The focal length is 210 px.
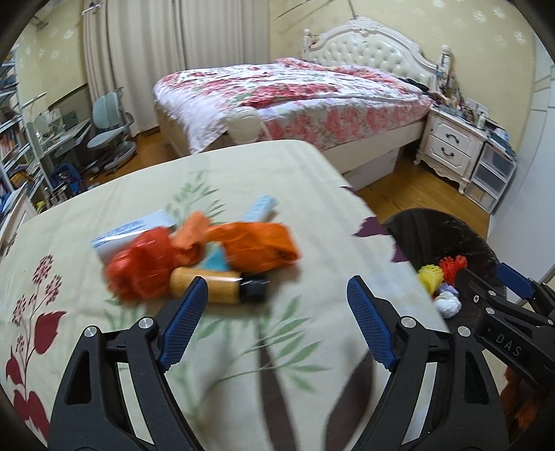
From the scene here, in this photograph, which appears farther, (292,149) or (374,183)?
(374,183)

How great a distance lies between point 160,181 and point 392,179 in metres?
1.528

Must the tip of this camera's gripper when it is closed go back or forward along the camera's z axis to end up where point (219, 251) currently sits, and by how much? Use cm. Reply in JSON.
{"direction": "forward", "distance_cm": 5.2}

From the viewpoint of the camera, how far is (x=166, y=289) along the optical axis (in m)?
0.138

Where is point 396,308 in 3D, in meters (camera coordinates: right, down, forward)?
(0.096, 0.068, 0.146)

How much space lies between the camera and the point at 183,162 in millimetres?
305

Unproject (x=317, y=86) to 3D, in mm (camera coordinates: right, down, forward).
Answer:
(160, -566, 740)

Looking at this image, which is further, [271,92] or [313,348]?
[271,92]

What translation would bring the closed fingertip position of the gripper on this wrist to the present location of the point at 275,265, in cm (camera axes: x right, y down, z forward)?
(-0.2, -0.5, 2.2)

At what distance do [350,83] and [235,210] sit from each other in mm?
1152

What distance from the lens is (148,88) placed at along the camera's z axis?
1873 millimetres

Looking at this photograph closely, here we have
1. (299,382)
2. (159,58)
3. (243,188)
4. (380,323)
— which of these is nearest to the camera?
(380,323)

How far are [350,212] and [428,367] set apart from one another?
0.174 meters

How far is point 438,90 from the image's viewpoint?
1.259 metres

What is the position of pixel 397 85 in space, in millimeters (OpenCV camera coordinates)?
(846, -981, 1108)

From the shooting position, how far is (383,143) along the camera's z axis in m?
1.075

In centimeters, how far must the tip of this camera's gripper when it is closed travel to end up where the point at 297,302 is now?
3.5

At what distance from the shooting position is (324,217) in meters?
0.216

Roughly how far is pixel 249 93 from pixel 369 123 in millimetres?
597

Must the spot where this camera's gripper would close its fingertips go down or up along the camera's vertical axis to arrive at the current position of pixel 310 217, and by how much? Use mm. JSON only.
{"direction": "up", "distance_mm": 42}

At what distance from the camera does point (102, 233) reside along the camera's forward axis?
0.656ft

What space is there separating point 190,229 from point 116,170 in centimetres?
222.5

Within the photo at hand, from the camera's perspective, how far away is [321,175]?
0.898 feet

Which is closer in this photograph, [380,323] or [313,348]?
[380,323]

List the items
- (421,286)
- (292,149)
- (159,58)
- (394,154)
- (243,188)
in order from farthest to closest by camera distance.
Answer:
(159,58) → (394,154) → (292,149) → (243,188) → (421,286)

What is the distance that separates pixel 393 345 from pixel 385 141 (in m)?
1.285

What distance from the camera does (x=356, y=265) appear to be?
0.175 metres
